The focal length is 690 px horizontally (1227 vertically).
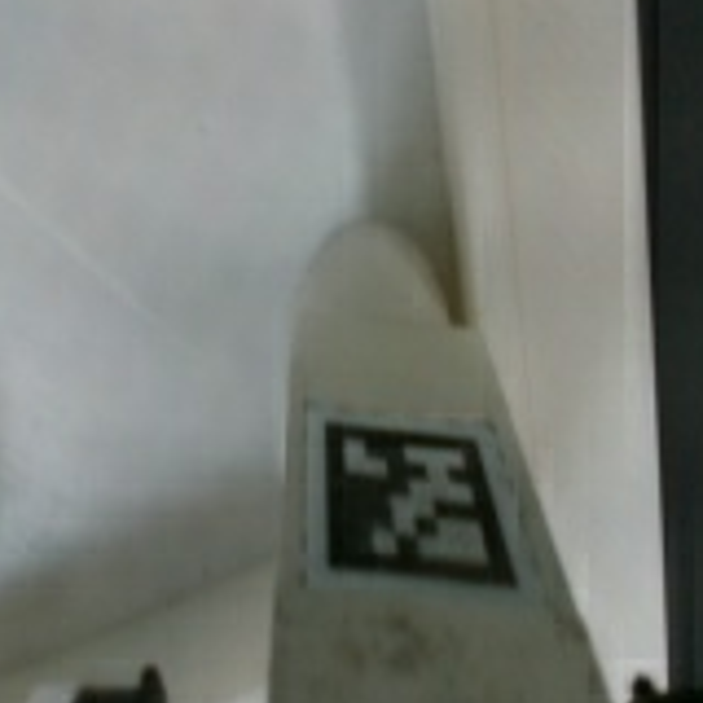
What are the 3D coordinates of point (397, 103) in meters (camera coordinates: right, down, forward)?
(0.009, -0.026, 0.131)

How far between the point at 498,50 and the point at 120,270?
75mm

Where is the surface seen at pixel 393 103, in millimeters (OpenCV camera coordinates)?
(8, -26, 131)

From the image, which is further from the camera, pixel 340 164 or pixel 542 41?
pixel 340 164

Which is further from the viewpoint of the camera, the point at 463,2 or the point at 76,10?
the point at 76,10

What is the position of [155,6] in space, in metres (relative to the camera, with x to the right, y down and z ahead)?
(-0.035, -0.035, 0.125)

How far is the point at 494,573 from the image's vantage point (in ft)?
0.25

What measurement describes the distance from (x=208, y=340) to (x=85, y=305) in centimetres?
2.4

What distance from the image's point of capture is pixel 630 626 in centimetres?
12.7

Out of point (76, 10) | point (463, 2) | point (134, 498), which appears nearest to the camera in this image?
point (463, 2)

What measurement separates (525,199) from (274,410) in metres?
0.06

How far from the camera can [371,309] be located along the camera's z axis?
0.12m

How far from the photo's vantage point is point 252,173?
13.2 centimetres

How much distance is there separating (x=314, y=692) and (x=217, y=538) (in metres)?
0.09

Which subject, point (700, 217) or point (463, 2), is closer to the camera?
point (463, 2)

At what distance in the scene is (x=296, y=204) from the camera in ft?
0.44

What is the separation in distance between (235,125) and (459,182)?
0.04 meters

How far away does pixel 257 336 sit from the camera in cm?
13.9

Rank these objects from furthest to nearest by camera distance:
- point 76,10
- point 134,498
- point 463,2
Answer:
point 134,498
point 76,10
point 463,2

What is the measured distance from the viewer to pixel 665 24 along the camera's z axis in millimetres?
132

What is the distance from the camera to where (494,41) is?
10.4cm

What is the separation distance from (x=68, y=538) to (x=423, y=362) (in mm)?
84

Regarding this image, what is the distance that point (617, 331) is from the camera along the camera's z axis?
0.375 ft
